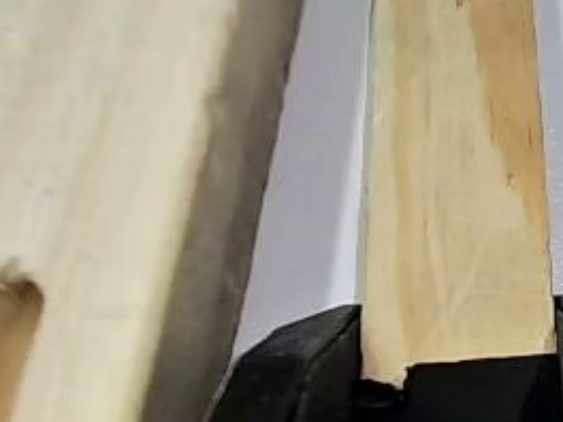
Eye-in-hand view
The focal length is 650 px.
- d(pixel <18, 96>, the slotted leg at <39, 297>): 3.5 cm
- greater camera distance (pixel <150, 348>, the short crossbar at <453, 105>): the short crossbar at <453, 105>
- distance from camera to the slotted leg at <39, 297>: 9.7 cm
